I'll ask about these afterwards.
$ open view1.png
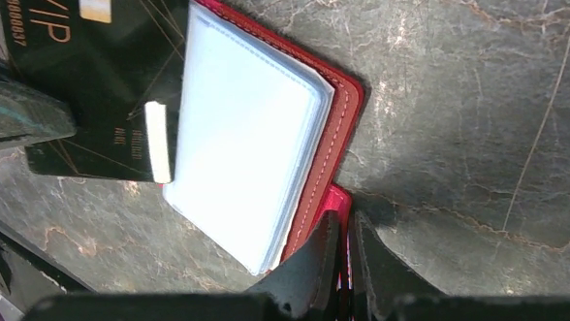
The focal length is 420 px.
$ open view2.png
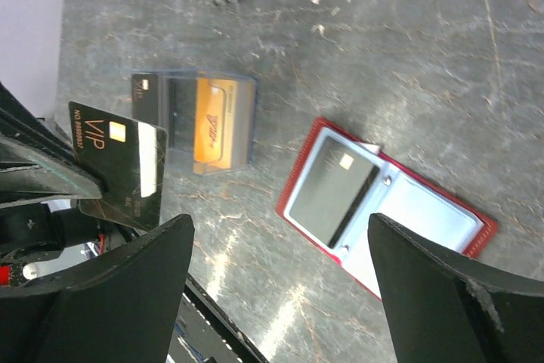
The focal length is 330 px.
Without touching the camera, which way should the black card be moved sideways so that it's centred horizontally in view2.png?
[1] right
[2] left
[1]
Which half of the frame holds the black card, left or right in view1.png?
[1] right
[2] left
[2]
